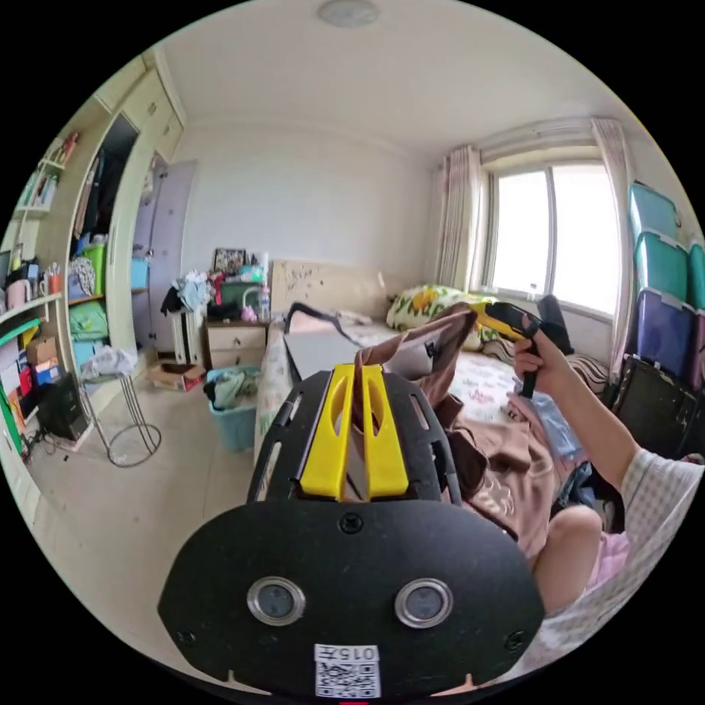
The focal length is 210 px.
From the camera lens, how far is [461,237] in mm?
1847

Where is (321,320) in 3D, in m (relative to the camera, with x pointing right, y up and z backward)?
(-0.257, 0.264, -1.694)

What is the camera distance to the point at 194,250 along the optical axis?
161.4cm

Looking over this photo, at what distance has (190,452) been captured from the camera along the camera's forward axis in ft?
2.691

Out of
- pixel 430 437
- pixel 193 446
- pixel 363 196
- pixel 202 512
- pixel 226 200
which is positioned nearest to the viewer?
pixel 430 437

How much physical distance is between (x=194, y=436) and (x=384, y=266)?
8.089 ft

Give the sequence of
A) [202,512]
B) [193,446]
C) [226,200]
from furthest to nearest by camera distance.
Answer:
1. [226,200]
2. [193,446]
3. [202,512]

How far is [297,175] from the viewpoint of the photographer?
5.641 ft

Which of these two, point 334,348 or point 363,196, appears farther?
point 363,196

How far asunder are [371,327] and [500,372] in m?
1.220

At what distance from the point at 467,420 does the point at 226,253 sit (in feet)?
7.597

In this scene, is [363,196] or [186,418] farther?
[363,196]

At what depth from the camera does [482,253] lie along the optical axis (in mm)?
1865

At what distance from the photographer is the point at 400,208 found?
7.222 feet

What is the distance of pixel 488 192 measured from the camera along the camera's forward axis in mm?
1663

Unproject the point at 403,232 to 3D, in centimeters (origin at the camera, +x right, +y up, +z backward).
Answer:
(62.7, 150.2, -232.6)

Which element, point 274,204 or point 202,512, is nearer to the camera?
point 202,512

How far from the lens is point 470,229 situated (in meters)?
1.748

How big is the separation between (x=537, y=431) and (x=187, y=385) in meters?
2.055

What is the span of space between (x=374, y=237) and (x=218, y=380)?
85.57 inches

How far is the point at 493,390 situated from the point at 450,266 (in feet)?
5.643

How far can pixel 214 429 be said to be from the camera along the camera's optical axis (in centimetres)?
102.3

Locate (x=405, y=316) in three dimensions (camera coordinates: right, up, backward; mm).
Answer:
(487, 332, -1873)
